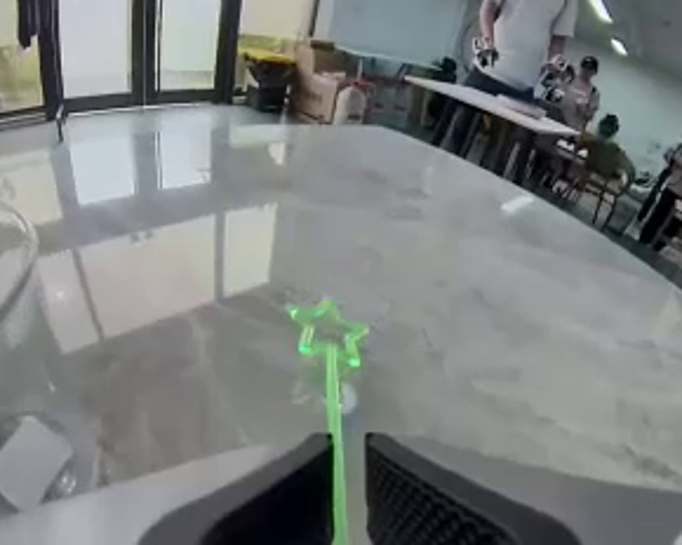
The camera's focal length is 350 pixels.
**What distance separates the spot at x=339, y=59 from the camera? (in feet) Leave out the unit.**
10.3

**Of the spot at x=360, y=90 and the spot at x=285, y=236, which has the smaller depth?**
spot at x=285, y=236

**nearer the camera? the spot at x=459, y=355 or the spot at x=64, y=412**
spot at x=64, y=412

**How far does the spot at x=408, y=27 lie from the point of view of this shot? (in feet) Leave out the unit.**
12.0

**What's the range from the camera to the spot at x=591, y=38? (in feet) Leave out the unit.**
15.6

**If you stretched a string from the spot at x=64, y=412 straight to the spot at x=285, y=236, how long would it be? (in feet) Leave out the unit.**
0.6

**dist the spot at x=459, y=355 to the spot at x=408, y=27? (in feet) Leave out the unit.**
15.2

